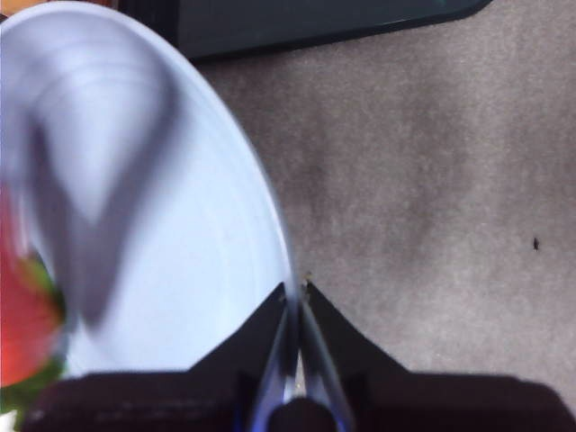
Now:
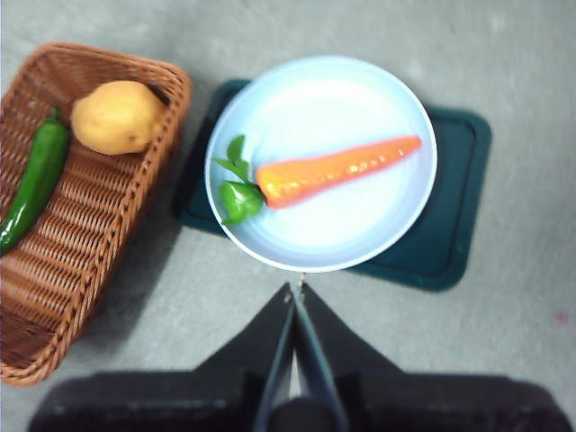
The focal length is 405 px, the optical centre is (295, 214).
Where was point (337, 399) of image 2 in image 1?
on the gripper
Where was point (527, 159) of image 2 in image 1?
out of view
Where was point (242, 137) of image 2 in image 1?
out of view
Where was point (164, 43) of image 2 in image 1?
out of view
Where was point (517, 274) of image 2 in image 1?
out of view
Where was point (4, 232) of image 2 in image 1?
out of view
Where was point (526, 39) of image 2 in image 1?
out of view
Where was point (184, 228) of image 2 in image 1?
hidden
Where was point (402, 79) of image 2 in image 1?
out of view
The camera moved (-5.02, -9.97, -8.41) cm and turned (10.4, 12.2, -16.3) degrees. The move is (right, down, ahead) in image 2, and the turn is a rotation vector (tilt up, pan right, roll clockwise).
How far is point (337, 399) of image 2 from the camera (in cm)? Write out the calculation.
Match in image 1: it moves with the camera, so can't triangulate
Estimated depth ≈ 7.1 cm
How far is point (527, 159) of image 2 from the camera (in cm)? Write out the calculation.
Match in image 1: out of view, so can't triangulate
Estimated depth ≈ 34.2 cm
